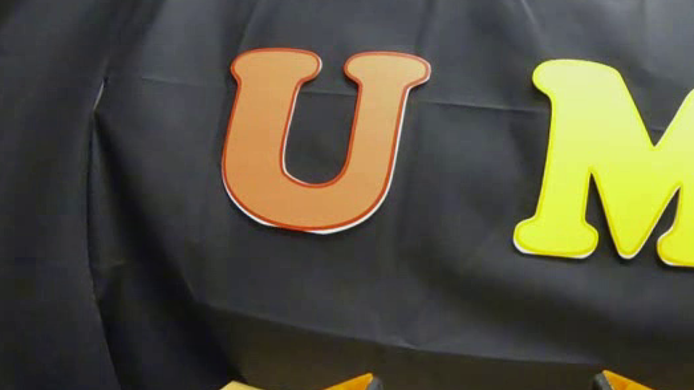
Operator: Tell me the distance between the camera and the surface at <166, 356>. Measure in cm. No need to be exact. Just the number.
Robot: 68
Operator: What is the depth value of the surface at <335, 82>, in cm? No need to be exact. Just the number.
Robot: 60
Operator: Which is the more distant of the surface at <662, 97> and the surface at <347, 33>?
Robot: surface at <347, 33>
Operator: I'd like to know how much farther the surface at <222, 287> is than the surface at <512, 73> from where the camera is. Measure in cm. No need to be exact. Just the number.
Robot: 10
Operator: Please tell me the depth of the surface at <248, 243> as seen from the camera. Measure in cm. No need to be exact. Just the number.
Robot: 60
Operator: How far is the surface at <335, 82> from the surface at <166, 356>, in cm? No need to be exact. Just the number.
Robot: 60
